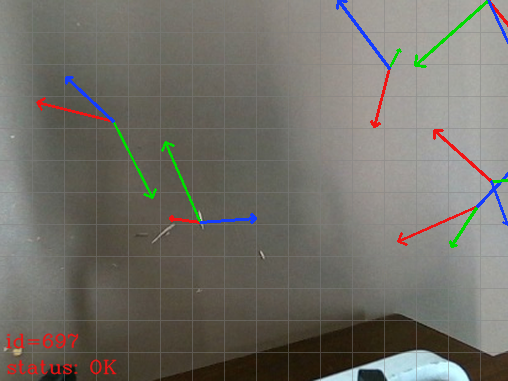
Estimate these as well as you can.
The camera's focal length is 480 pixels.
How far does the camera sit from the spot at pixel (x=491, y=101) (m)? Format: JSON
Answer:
{"value_m": 0.371}
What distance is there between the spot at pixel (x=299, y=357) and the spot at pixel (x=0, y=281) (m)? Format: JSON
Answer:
{"value_m": 0.175}
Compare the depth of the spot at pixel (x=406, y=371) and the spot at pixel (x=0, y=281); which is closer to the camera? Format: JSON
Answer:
{"value": "spot at pixel (x=406, y=371)"}
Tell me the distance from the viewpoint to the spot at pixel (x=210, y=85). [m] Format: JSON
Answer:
{"value_m": 0.287}
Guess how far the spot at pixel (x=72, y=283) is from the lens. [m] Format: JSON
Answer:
{"value_m": 0.263}
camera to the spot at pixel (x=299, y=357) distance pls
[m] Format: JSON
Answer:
{"value_m": 0.291}
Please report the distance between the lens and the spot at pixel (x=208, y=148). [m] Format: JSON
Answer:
{"value_m": 0.288}
